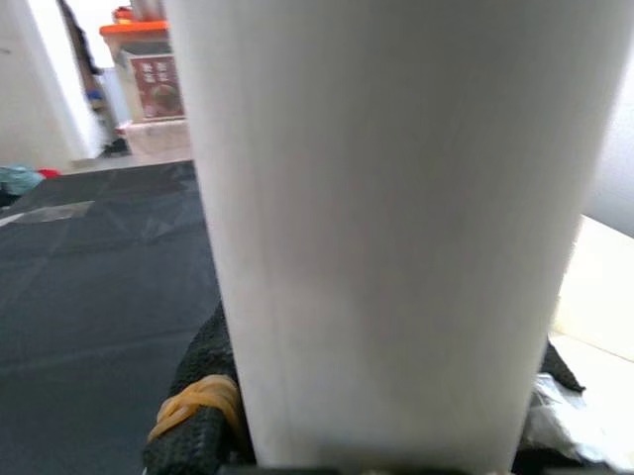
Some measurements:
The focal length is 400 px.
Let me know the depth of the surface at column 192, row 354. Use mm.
About 72 millimetres.
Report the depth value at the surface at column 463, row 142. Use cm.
About 4.4 centimetres.
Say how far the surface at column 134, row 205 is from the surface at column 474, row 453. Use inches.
About 24.8 inches.
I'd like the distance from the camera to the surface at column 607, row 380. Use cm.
About 26.6 centimetres.
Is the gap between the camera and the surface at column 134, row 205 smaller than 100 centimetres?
Yes.
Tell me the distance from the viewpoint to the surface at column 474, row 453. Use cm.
About 6.5 centimetres.
